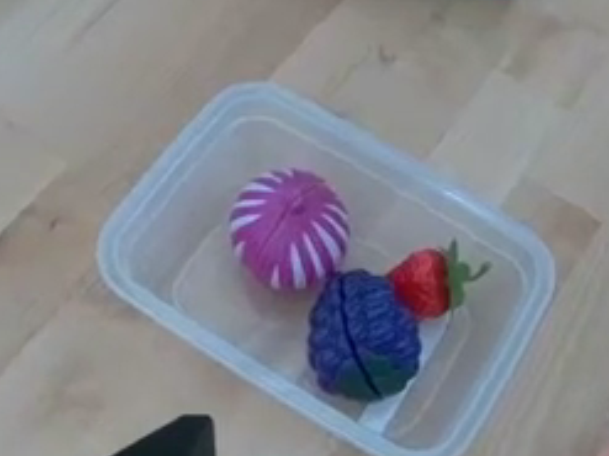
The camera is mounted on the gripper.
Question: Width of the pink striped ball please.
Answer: Roughly 5.3 cm

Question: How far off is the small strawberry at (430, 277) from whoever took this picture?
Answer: Roughly 36.1 cm

